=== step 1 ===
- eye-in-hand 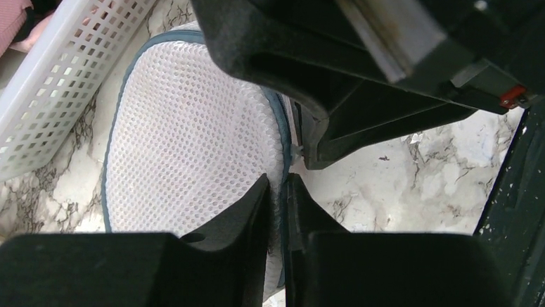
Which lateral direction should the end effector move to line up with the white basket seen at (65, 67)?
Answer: left
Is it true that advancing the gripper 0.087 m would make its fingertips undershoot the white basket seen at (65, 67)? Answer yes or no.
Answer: yes
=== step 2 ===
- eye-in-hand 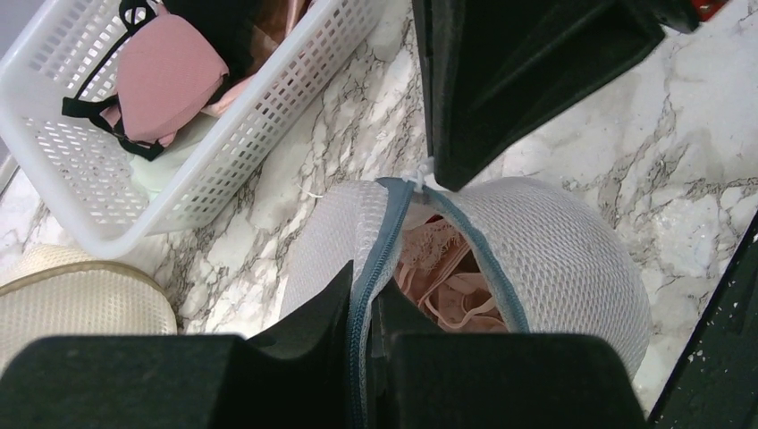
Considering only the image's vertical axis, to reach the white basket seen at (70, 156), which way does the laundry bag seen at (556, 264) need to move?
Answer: up
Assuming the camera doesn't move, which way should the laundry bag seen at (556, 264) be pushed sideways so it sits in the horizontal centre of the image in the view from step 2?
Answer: left
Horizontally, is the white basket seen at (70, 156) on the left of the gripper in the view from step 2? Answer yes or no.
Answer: yes
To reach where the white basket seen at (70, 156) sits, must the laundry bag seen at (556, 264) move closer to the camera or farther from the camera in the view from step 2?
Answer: farther
